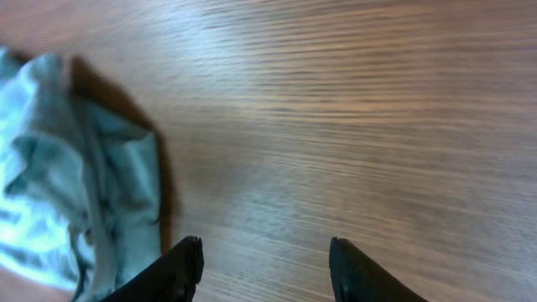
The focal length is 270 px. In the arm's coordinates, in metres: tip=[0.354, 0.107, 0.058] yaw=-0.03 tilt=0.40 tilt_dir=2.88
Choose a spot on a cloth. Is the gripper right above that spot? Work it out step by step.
Cloth: at (80, 194)
Spot straight below the gripper: (313, 173)
Offset right in the picture: about -0.145 m
Offset up in the picture: about -0.023 m
Picture right, in the arm's axes = (cos(yaw), sin(yaw)) = (cos(-0.03), sin(-0.03)) = (1.000, -0.030)
Picture up, in the arm's axes = (-sin(yaw), cos(yaw)) = (0.030, 1.000)
Move = offset right * picture right + offset up * picture up = -0.145 * (1.000, -0.030) + (-0.023) * (0.030, 1.000) = (-0.146, -0.019) m
Target = tip + move = (0.354, 0.107) + (-0.146, -0.019) = (0.208, 0.088) m
Distance to move = sqrt((-0.146)^2 + (-0.019)^2) = 0.147 m
Lined up (within 0.02 m)? 0.147 >= 0.02, so no
